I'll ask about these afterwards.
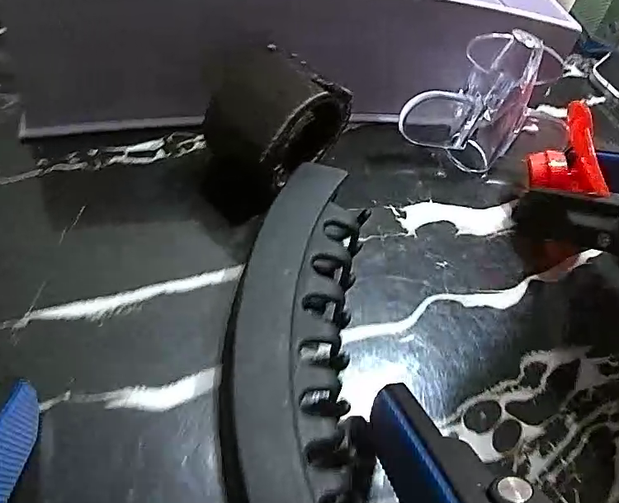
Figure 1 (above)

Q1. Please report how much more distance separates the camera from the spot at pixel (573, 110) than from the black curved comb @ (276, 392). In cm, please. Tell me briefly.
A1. 6.7 cm, approximately.

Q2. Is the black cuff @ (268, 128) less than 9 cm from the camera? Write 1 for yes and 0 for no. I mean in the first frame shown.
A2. 0

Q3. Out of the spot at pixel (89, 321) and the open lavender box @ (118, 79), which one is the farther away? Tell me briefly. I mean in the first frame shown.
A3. I think the open lavender box @ (118, 79).

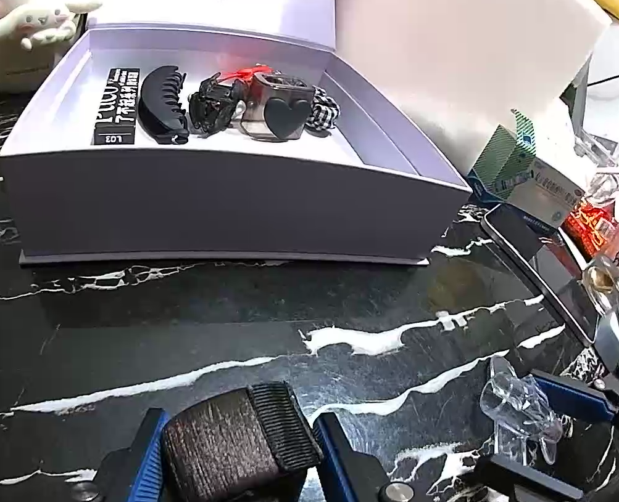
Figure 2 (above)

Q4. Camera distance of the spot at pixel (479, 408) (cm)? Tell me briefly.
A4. The camera is 16.7 cm from the spot at pixel (479, 408).

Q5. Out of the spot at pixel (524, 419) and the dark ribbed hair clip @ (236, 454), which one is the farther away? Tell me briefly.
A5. The more distant is the spot at pixel (524, 419).

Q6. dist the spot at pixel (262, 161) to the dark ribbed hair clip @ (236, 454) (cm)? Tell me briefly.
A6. About 10.6 cm, straight-line.

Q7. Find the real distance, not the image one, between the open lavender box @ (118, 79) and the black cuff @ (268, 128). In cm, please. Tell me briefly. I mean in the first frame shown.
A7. Around 5.6 cm.

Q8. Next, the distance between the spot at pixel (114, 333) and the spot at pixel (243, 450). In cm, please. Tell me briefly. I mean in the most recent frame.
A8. It comes to 8.1 cm.

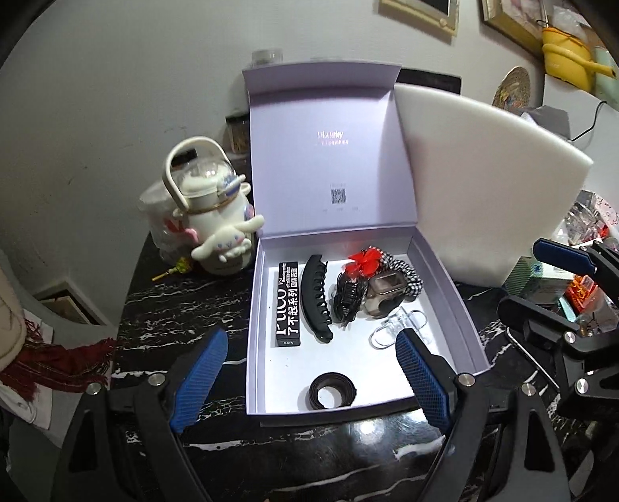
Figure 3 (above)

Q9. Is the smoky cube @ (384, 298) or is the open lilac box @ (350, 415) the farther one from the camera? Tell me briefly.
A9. The more distant is the smoky cube.

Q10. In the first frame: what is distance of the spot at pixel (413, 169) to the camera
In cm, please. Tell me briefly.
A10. Close to 18.7 cm.

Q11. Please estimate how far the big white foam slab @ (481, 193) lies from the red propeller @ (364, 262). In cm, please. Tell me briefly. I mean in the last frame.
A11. The distance is about 17.9 cm.

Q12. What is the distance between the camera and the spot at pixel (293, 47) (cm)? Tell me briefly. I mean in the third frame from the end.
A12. I'd estimate 15.7 cm.

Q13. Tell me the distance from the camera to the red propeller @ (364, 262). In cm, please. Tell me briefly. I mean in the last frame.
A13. The depth is 30.9 cm.

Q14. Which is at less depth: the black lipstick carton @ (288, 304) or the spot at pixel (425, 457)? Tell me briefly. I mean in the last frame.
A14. The spot at pixel (425, 457) is nearer the lens.

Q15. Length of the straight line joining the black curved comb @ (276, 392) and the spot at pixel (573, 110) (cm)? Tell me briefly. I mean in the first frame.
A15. About 15.6 cm apart.

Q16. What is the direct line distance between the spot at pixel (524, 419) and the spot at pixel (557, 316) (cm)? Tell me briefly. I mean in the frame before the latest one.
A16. Close to 14.2 cm.

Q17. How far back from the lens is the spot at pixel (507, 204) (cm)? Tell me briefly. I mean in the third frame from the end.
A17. Maybe 19.0 cm.

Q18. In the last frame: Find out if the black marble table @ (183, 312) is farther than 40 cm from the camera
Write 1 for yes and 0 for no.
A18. 0

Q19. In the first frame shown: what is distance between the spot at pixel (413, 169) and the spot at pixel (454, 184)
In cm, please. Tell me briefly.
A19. Roughly 1.8 cm.

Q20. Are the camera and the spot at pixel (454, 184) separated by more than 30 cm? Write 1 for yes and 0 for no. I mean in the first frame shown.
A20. 0

